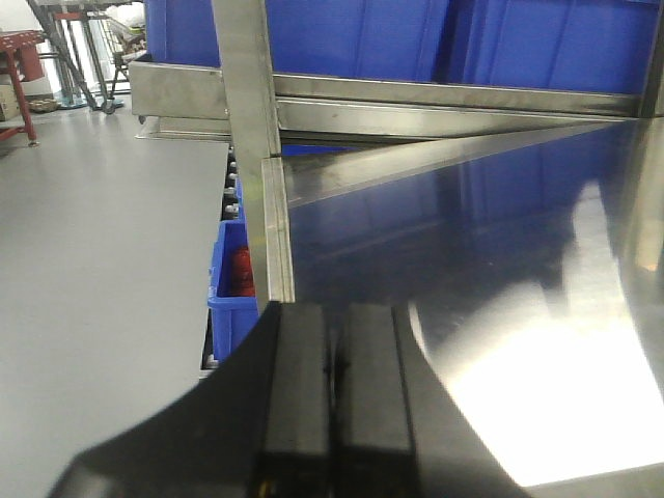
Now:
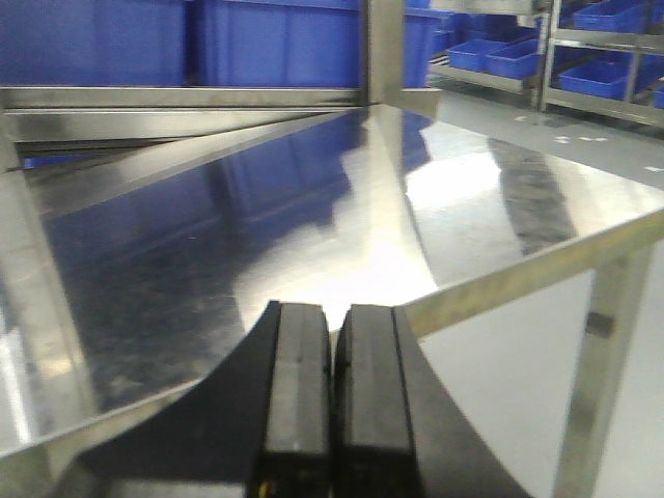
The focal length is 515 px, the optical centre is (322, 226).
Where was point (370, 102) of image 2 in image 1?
[654, 113]
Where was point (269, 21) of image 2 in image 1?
[544, 14]
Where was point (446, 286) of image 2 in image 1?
out of view
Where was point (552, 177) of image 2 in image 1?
out of view
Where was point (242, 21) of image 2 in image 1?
[514, 14]
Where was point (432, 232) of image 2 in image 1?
out of view
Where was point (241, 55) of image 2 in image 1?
[504, 52]
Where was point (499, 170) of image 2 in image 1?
out of view
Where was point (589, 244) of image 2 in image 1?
out of view
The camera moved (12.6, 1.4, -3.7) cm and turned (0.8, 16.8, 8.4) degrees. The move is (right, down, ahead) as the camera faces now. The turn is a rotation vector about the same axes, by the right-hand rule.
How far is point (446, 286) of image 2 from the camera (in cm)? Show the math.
In image 1: out of view, so can't triangulate
Depth by eye ≈ 34.0 cm
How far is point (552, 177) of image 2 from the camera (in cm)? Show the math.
In image 1: out of view, so can't triangulate
Depth by eye ≈ 51.7 cm
